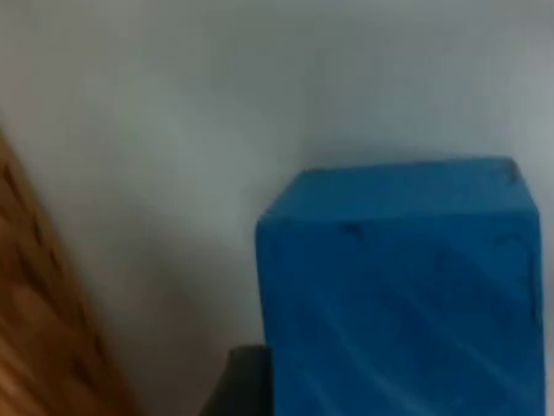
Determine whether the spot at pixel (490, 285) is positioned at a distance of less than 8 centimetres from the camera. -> no
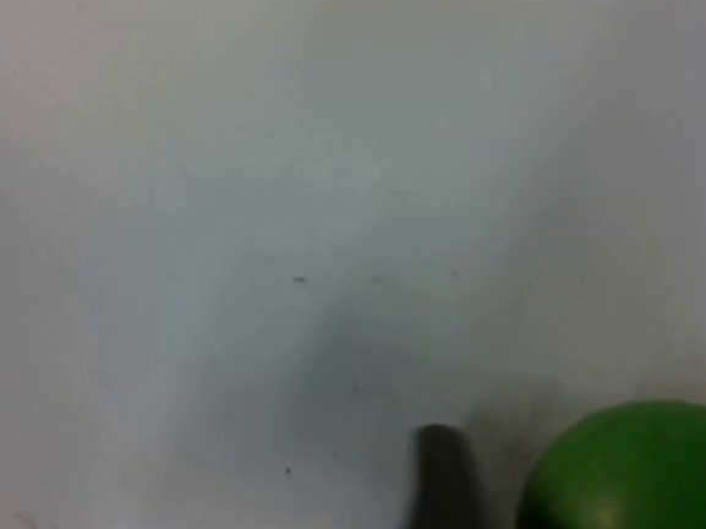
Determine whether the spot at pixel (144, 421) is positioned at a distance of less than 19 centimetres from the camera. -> yes
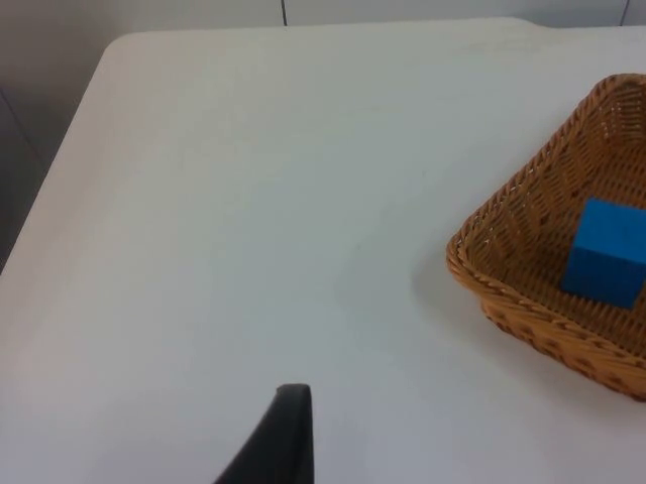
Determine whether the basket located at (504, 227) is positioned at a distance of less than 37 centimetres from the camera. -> no
